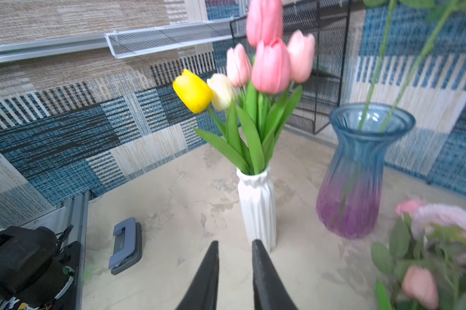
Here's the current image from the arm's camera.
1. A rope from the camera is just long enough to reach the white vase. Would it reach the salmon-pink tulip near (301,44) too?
Yes.
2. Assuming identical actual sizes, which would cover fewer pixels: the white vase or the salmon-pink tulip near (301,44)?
The white vase.
